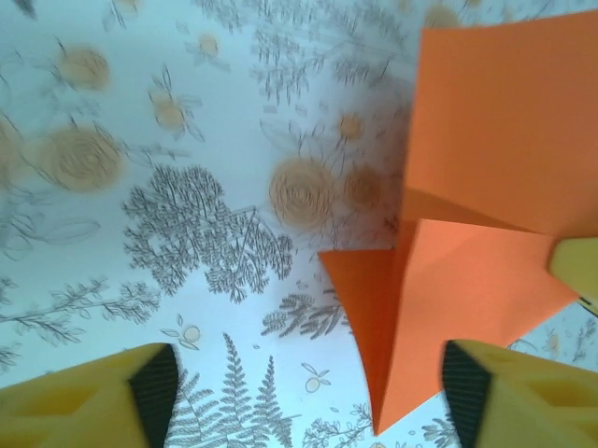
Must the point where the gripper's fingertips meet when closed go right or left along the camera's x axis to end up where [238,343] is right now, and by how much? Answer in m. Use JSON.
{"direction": "left", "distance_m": 0.033}

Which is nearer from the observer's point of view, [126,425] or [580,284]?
[126,425]

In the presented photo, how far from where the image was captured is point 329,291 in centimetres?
20.7

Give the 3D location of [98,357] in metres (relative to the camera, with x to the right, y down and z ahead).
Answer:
(-0.086, 0.056, 0.151)

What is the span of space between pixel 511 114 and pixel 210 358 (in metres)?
0.177

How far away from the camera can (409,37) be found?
0.820 ft

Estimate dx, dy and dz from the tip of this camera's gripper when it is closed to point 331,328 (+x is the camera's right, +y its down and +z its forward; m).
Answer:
(0.015, 0.024, 0.112)

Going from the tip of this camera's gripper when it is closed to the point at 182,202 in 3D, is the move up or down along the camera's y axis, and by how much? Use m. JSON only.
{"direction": "up", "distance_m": 0.045}

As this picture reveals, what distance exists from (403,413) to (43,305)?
153mm

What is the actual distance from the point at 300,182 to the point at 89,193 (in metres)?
0.102

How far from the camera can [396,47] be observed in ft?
0.799

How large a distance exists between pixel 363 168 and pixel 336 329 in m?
0.097

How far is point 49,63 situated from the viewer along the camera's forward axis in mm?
150

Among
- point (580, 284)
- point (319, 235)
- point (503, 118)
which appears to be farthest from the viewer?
point (319, 235)

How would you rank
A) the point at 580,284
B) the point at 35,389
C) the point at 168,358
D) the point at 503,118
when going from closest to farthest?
the point at 35,389 < the point at 168,358 < the point at 580,284 < the point at 503,118

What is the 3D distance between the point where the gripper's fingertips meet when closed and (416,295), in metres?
0.068

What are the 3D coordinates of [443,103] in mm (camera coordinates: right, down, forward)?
(65, -56, 167)

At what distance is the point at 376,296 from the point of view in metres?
0.182

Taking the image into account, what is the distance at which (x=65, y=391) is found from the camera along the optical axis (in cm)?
7.1

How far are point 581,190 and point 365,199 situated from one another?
107mm

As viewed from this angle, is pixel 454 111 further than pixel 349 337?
No

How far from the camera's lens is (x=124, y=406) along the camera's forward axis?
0.069 m

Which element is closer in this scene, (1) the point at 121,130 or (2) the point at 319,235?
(1) the point at 121,130

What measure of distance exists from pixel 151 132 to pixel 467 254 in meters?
0.148

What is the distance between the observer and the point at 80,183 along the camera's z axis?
152 mm

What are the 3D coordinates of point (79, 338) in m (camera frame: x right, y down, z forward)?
(-0.092, 0.047, 0.149)

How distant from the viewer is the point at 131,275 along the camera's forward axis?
0.523 ft
